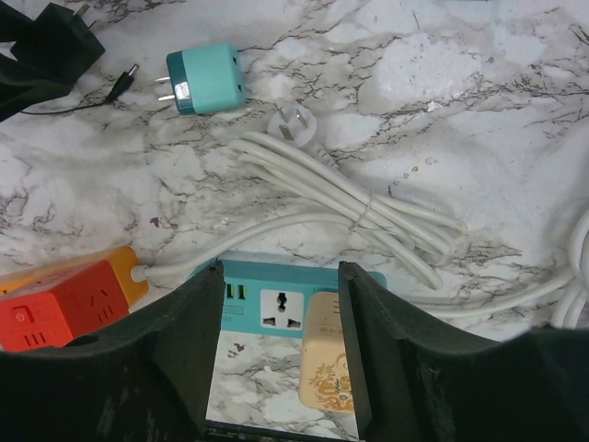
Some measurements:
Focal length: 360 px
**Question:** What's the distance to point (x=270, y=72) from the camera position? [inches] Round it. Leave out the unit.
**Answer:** 10

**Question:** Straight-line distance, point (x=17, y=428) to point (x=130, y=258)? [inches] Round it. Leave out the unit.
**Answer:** 11

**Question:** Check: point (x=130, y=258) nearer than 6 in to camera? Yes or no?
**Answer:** No.

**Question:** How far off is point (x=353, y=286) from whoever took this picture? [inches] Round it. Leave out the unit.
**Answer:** 4

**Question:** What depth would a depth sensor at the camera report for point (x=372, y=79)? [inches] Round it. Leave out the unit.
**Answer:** 10

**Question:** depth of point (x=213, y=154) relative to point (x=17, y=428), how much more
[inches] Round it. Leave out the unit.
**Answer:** 9

